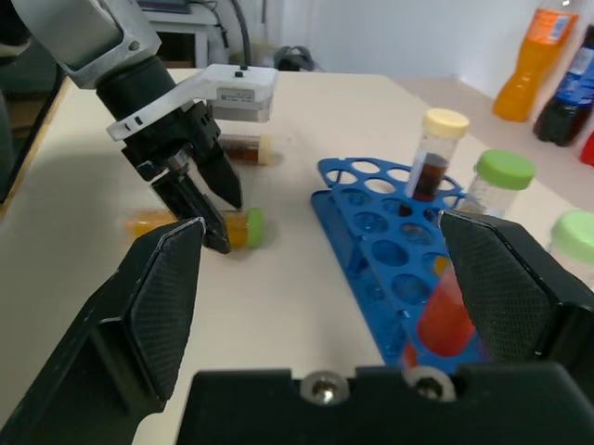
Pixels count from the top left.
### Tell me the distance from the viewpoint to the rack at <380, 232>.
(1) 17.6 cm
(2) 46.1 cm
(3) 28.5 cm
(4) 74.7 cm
(3)

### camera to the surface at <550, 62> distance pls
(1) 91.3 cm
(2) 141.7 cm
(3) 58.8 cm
(3)

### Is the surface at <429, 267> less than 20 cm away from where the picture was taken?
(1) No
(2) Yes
(1)

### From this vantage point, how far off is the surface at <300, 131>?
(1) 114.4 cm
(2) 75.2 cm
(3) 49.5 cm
(3)

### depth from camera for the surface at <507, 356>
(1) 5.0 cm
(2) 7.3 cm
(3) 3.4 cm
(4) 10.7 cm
(2)

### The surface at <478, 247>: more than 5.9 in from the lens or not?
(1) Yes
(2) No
(2)

